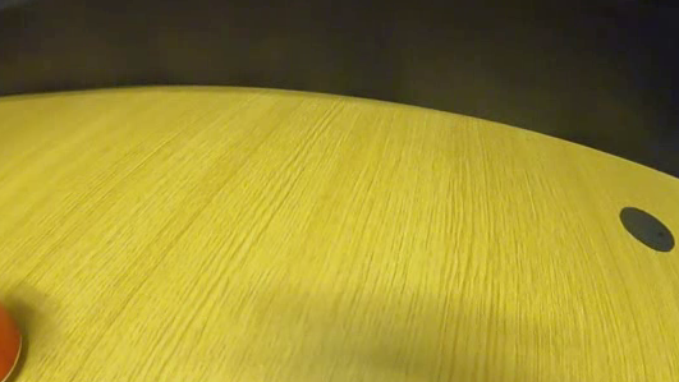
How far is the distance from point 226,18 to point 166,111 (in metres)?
0.119

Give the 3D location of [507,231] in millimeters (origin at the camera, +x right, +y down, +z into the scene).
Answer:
(105, 24, 241)

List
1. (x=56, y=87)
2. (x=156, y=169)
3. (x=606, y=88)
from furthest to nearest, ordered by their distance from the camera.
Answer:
(x=56, y=87)
(x=606, y=88)
(x=156, y=169)

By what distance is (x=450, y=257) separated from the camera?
21.8 centimetres

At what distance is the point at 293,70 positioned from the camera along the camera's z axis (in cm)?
39.5

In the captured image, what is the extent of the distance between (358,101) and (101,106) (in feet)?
0.895

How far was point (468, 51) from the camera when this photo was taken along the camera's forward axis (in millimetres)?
338

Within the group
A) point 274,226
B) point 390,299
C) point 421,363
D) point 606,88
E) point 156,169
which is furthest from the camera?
point 606,88

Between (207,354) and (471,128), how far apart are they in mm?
314

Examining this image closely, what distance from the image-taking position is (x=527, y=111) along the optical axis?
36.7 centimetres

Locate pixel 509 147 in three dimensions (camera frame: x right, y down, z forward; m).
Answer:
(0.150, -0.049, 0.343)

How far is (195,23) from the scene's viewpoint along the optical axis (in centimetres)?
36.2

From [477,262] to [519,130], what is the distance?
225 millimetres

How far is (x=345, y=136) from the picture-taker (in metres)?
0.331

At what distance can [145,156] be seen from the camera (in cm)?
29.5

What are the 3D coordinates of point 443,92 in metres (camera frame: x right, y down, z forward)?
(0.100, -0.110, 0.378)

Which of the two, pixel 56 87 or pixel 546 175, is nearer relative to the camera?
pixel 546 175

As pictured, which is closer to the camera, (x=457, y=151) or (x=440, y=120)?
(x=457, y=151)

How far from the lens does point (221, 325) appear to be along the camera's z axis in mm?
169

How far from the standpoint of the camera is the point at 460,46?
13.26 inches

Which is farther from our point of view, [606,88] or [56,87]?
[56,87]

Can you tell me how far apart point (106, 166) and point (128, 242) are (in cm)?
10.8

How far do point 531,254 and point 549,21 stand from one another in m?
0.232
